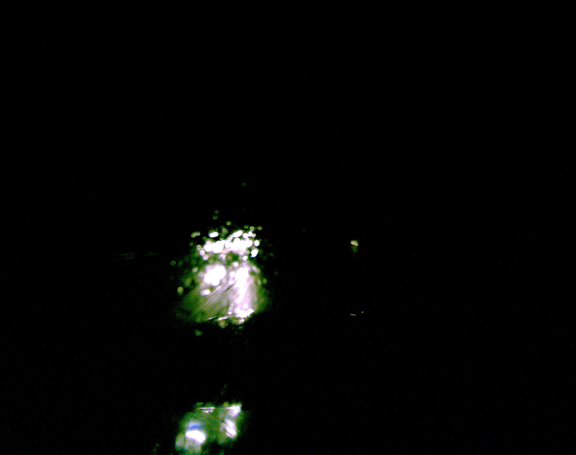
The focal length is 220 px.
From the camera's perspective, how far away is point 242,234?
498 inches

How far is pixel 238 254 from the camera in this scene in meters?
12.5

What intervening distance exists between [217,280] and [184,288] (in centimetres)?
97

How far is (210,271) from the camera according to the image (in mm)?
8142

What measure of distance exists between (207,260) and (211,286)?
17.9ft

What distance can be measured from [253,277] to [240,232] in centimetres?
623

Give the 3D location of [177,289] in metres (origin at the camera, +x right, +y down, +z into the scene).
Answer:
(-2.97, 1.61, 5.55)

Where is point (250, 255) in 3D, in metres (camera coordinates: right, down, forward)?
(-2.43, 1.68, 12.69)

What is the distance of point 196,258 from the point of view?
11660mm

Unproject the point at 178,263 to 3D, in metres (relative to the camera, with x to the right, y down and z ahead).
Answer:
(-5.35, 1.74, 10.12)

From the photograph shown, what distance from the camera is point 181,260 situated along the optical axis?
10.5 meters

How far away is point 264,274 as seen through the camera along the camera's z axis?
285 inches

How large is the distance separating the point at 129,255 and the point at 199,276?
3.36 m

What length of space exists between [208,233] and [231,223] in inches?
1672

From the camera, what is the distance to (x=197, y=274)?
7.40 m

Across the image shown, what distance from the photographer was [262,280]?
6408 millimetres

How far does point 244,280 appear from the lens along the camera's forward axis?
6.50m
